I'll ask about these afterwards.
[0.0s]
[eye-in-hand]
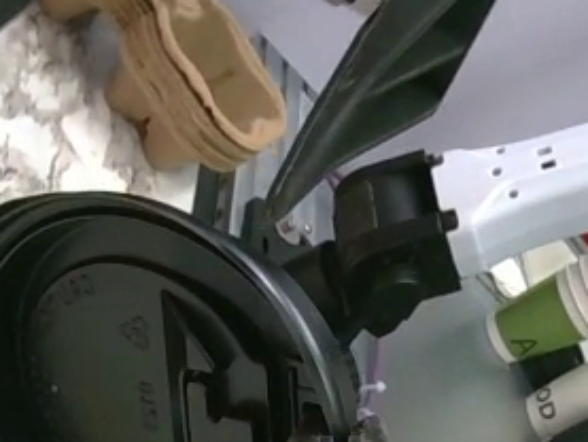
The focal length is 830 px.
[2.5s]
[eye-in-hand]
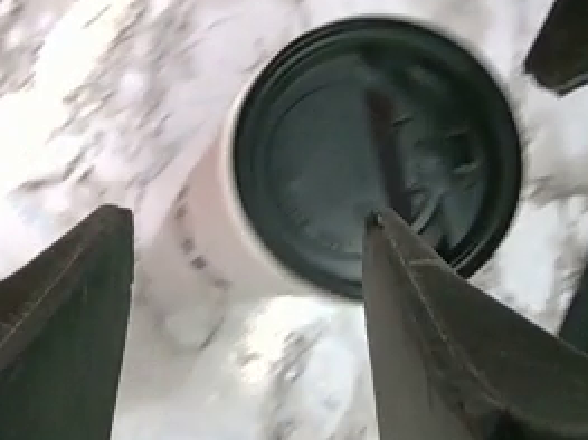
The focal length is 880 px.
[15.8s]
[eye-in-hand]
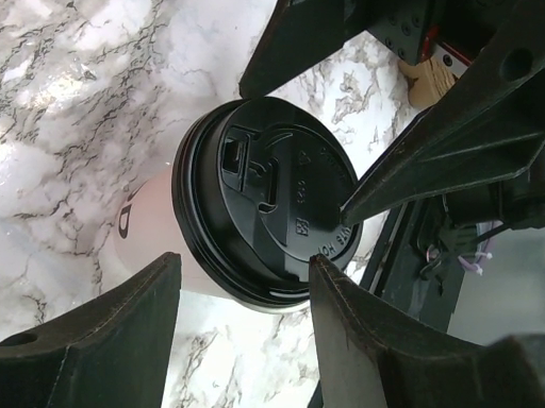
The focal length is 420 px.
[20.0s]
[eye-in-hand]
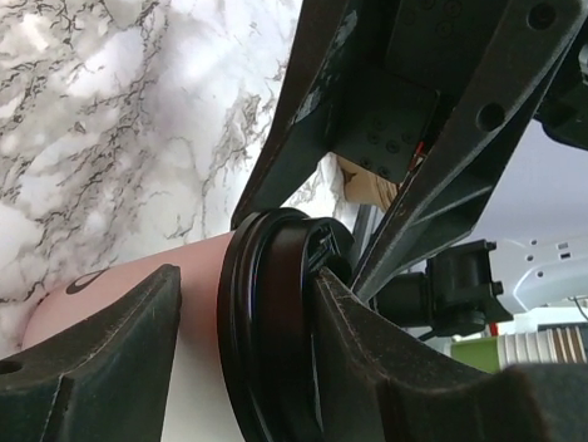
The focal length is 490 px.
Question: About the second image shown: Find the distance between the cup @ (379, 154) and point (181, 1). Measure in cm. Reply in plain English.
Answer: About 15.6 cm.

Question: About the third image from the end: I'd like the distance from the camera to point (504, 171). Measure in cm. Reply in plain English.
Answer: Around 27.7 cm.

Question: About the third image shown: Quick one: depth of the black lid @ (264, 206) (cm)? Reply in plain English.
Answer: The camera is 15.8 cm from the black lid @ (264, 206).

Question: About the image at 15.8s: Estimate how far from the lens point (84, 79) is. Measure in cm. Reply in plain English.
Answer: Depth: 24.3 cm.

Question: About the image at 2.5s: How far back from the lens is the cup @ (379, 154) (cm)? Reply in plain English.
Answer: Depth: 28.5 cm.

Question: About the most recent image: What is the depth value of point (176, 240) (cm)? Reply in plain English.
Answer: 28.3 cm.

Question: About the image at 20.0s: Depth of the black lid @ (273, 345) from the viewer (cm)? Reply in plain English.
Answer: The camera is 13.4 cm from the black lid @ (273, 345).

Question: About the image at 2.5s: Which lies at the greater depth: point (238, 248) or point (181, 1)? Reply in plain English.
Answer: Point (181, 1) is further away.

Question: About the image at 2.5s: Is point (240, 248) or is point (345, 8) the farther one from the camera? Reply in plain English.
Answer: point (345, 8)

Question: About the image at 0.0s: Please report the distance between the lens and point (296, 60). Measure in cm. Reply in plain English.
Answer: I'd say 78.6 cm.

